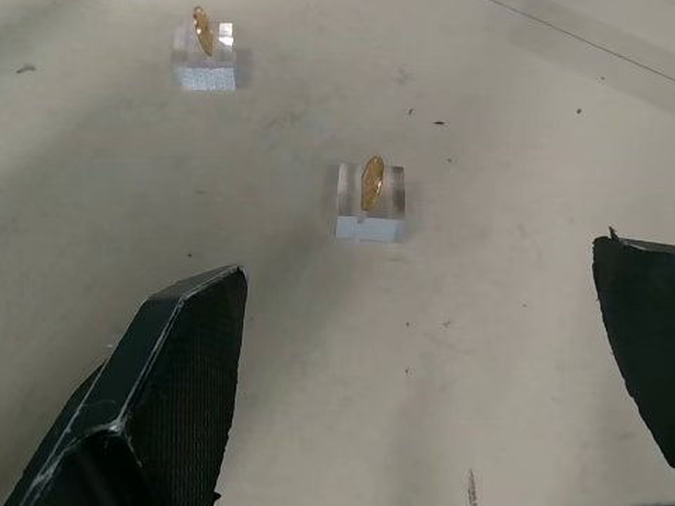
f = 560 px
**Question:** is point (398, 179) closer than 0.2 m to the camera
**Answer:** no

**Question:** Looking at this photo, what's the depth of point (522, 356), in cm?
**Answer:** Its depth is about 21.8 cm.

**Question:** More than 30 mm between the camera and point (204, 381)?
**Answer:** yes

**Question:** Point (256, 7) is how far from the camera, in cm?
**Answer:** Point (256, 7) sits about 31.5 cm away.

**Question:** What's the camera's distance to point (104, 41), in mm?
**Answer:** The camera is 288 mm from point (104, 41).

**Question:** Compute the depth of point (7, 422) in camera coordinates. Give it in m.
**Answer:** Point (7, 422) sits about 0.189 m away.

